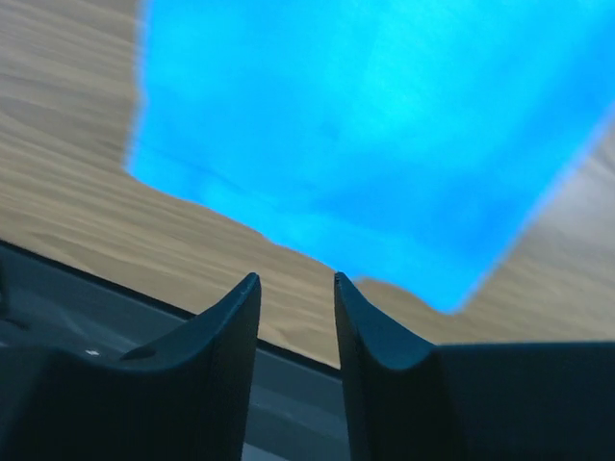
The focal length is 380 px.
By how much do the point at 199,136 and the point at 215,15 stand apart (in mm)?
55

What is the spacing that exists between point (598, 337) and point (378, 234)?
0.419 feet

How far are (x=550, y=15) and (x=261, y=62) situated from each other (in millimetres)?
109

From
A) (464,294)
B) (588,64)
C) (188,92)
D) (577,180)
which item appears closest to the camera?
(588,64)

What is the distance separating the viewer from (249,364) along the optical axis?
0.405ft

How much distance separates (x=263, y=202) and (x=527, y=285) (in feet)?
0.462

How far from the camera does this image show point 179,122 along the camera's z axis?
0.186 metres

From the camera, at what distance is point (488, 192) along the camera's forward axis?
0.167 metres

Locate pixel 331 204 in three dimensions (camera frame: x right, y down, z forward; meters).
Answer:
(0.012, -0.013, 0.190)

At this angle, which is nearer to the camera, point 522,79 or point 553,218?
point 522,79

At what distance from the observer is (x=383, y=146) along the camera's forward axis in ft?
0.551

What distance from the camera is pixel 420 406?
0.144 feet

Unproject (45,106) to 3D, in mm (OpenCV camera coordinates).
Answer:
(-140, -66, 201)

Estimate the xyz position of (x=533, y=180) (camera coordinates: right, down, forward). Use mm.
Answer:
(97, -22, 160)

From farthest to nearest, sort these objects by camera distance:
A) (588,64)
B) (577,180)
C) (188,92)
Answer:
1. (188,92)
2. (577,180)
3. (588,64)

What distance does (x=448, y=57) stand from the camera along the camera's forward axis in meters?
0.144

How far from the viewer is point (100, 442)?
46mm

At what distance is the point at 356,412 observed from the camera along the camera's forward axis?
0.263 ft

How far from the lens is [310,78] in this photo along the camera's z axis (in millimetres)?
160

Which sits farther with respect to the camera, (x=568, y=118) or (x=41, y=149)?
(x=41, y=149)

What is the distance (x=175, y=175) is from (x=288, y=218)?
0.065 m

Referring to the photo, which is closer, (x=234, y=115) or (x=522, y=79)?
(x=522, y=79)

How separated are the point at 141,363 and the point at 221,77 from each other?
0.138 m
